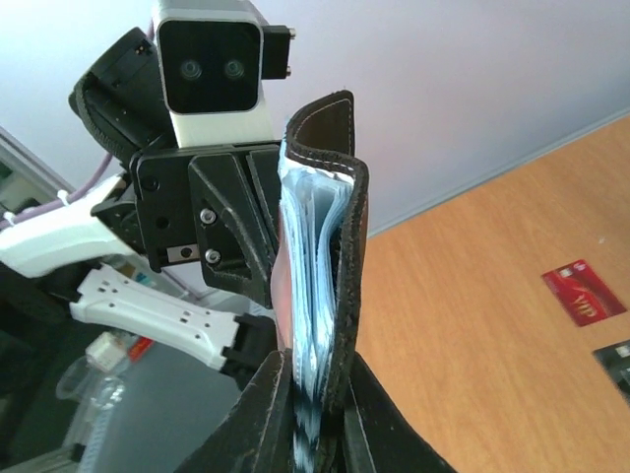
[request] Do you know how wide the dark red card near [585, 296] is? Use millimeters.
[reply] 55
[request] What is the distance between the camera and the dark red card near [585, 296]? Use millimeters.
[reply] 457
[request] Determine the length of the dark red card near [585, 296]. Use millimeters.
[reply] 78
